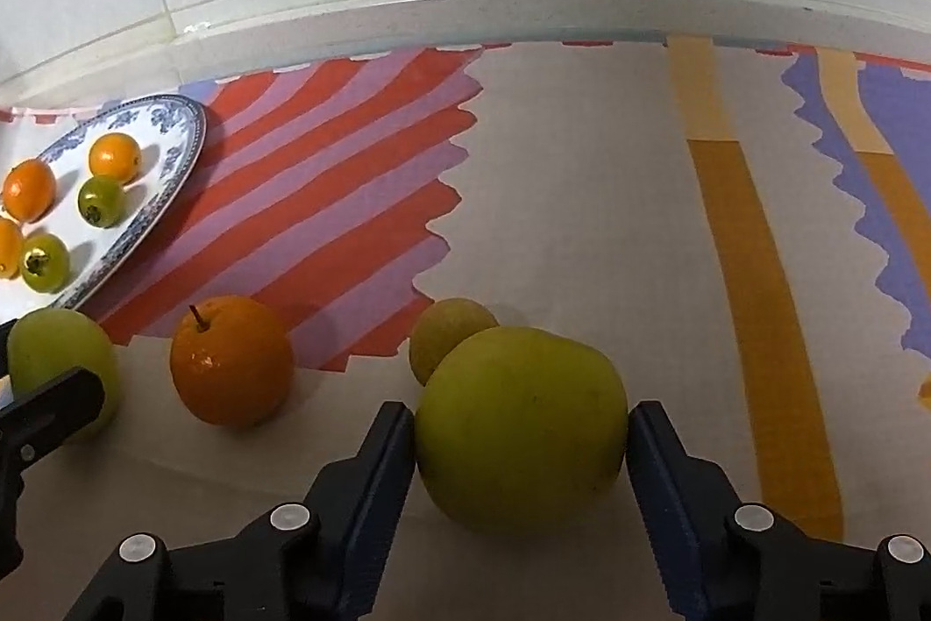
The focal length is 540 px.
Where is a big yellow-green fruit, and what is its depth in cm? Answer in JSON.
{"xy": [518, 455], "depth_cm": 10.2}
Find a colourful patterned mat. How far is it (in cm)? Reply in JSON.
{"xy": [777, 227], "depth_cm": 19.1}
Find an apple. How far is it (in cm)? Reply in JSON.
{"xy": [62, 359], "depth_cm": 13.2}
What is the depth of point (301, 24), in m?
0.269
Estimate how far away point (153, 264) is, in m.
0.203
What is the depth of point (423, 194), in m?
0.216
